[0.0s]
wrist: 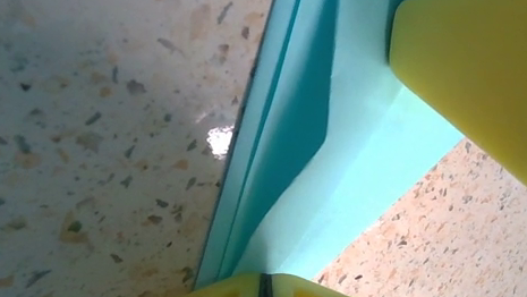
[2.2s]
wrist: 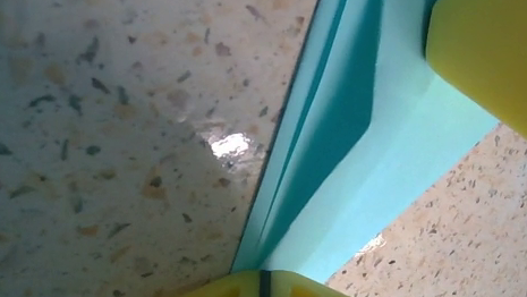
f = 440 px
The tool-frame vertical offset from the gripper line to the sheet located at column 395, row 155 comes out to 2 cm up.
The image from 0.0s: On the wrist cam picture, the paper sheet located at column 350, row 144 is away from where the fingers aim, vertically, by 3 cm up.
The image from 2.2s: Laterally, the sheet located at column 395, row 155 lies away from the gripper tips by 3 cm to the right.
